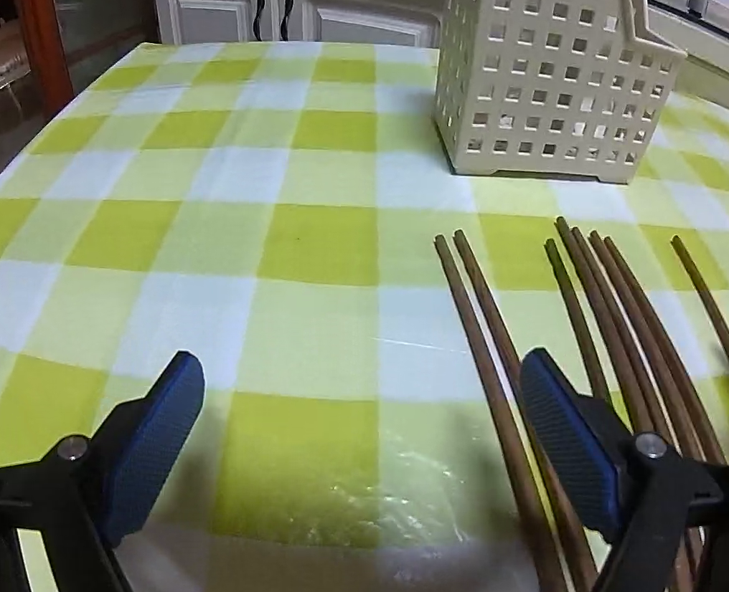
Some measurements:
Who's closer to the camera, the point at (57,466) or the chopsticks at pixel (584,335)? the point at (57,466)
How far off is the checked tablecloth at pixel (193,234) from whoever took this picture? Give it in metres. 0.222m
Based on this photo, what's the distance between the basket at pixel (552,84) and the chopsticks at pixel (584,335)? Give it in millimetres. 142mm
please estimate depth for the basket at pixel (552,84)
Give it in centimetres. 21.5cm
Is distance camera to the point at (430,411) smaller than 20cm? yes
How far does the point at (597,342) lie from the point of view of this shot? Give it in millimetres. 188mm
